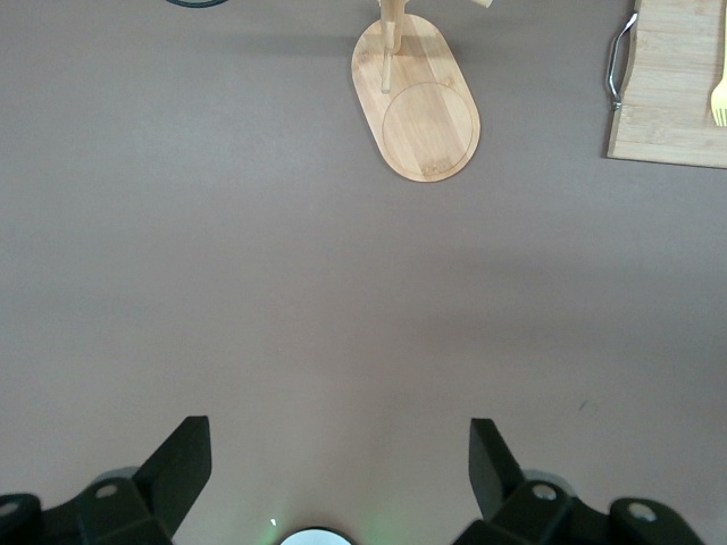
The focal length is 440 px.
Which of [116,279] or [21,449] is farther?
[21,449]

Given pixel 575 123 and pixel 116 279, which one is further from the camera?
pixel 116 279

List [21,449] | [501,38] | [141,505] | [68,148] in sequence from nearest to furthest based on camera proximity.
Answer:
[141,505], [501,38], [68,148], [21,449]

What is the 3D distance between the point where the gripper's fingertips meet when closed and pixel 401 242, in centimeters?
47.2

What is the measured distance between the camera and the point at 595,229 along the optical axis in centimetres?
60.9

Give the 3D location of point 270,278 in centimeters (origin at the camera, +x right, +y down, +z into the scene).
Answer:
(-13.8, 0.2, 63.4)

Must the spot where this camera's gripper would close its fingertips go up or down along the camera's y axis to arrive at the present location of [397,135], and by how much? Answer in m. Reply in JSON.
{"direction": "up", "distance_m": 0.250}

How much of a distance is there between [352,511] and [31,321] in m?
0.572

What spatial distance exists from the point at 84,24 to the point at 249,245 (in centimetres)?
36.0

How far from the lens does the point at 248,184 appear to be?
611 millimetres

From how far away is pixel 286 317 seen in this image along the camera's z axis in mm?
644

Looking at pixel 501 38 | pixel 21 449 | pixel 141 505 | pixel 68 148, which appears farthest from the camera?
pixel 21 449

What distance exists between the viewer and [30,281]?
2.112 ft

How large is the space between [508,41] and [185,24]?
1.391ft

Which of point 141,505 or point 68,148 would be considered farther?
point 68,148

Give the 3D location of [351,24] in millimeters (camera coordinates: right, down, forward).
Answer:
(-20, -330, 570)

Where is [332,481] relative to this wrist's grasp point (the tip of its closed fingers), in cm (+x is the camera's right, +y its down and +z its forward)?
(-4.4, 26.0, 52.5)

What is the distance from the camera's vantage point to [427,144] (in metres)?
0.585

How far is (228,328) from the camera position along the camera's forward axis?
2.128 feet

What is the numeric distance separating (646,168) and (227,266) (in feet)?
1.955

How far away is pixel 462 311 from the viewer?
635 millimetres

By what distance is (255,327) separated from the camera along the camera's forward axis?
2.125 ft

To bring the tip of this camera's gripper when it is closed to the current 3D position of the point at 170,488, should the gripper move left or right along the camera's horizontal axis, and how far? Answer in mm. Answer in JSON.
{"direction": "left", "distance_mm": 44}

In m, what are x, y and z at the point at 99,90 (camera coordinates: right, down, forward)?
(-0.364, -0.255, 0.593)

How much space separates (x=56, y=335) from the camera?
658 millimetres

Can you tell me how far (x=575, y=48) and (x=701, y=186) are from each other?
0.256 metres

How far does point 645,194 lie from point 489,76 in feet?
0.883
